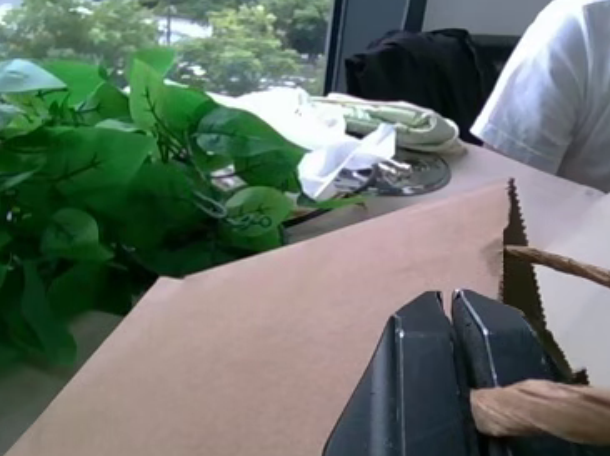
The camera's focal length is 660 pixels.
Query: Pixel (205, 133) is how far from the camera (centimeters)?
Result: The depth is 44.7 centimeters.
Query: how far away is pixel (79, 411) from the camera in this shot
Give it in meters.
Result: 0.182 meters, roughly.
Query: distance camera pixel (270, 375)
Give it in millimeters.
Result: The camera is 159 millimeters from pixel (270, 375).
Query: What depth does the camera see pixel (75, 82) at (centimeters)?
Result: About 43.7 centimeters from the camera.
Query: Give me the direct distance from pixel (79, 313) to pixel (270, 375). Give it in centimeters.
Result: About 25.0 centimeters, straight-line.
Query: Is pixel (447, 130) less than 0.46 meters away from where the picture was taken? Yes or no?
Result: no
